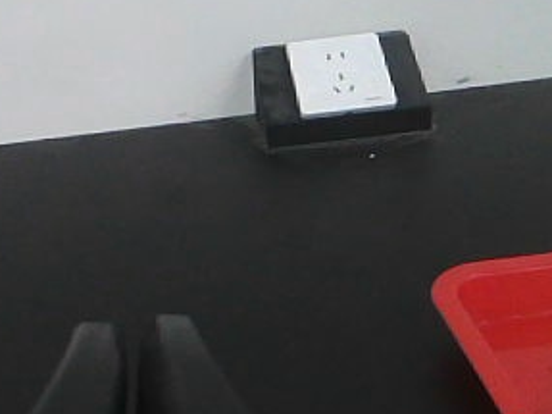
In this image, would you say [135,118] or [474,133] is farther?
[135,118]

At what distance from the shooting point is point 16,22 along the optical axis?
0.863 meters

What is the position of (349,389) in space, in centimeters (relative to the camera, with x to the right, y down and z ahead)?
(3.9, 10.1, 55.1)

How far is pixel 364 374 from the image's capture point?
0.563m

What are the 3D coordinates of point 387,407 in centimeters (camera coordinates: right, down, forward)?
(5.8, 10.7, 53.7)

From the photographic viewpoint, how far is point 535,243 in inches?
27.17

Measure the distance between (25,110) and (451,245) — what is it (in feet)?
1.432

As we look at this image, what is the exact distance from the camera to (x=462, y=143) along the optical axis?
2.780ft

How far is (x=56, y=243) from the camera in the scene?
729mm

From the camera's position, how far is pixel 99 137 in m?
0.914

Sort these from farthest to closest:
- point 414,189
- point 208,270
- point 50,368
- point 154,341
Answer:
point 414,189
point 208,270
point 50,368
point 154,341

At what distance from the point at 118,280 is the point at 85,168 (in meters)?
0.205

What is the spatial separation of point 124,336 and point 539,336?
0.248 m

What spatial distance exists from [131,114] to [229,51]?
11.4 centimetres

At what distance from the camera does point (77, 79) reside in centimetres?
89.9

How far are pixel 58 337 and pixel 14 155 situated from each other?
0.322 metres

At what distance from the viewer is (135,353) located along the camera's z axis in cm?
59.4

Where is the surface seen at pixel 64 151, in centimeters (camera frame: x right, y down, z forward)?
(-20.0, -5.3, 88.9)

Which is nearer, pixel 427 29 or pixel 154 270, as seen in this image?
pixel 154 270

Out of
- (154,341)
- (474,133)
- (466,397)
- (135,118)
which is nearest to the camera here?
(154,341)

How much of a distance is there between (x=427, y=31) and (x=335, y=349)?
1.447ft

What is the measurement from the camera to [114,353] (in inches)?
4.11
